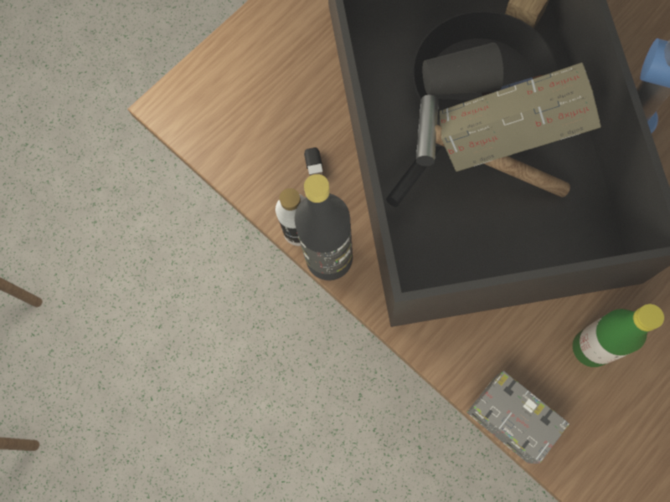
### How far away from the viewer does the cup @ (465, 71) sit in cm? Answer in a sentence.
The distance from the camera to the cup @ (465, 71) is 102.4cm.

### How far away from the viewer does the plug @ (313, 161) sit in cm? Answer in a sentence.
The distance from the camera to the plug @ (313, 161) is 115.6cm.

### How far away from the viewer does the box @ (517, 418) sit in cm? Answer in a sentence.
The distance from the camera to the box @ (517, 418) is 96.3cm.

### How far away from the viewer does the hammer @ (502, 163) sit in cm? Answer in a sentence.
The distance from the camera to the hammer @ (502, 163) is 106.7cm.

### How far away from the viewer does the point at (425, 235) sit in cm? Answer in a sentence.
The distance from the camera to the point at (425, 235) is 112.4cm.

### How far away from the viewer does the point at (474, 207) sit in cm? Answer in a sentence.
The distance from the camera to the point at (474, 207) is 113.5cm.

